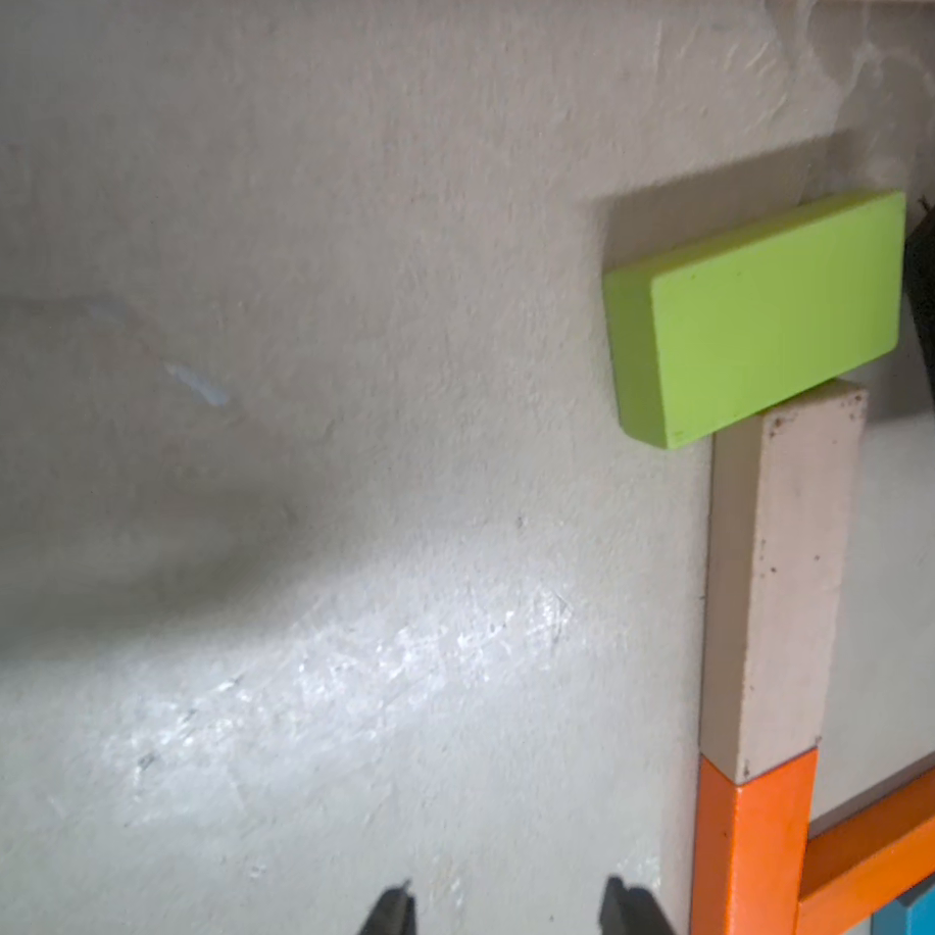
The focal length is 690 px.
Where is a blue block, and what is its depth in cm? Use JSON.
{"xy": [912, 933], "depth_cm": 25.1}
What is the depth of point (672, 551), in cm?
14.6
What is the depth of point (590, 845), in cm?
16.5
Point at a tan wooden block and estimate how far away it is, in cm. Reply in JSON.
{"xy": [789, 453], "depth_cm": 13.6}
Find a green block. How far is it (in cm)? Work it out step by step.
Position in the image: (754, 312)
Opposite edges: (735, 231), (791, 396)
Apparent size = √((791 − 735)² + (396 − 231)²) = 174 px
True size ≈ 3.0 cm
Depth = focal length × true size / apparent size = 690 × 3.0 / 174 = 11.9 cm
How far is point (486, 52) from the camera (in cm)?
9.6
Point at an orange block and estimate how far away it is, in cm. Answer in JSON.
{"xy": [754, 815], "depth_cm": 17.4}
